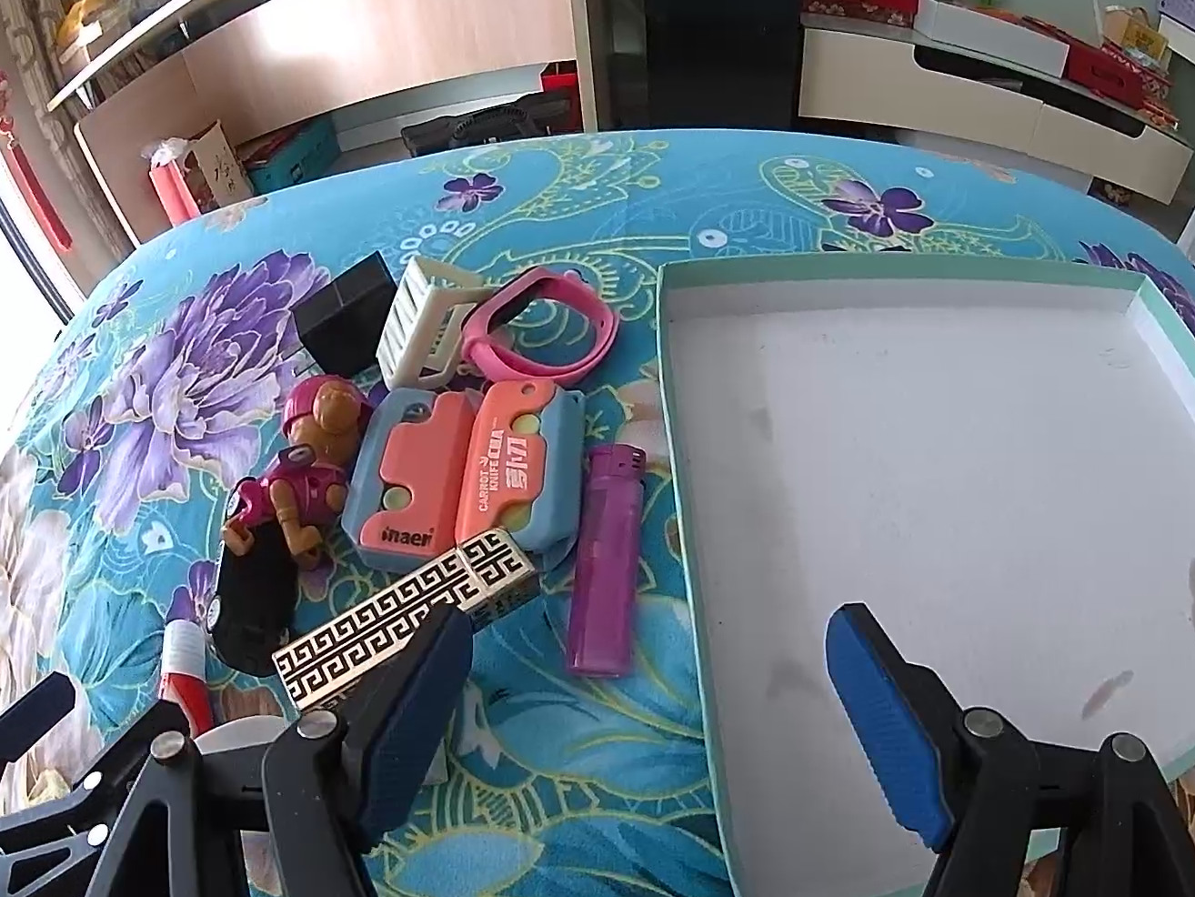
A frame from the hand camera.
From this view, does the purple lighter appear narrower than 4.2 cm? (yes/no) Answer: yes
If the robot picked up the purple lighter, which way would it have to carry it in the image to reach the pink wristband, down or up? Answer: up
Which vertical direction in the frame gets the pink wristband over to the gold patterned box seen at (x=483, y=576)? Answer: down
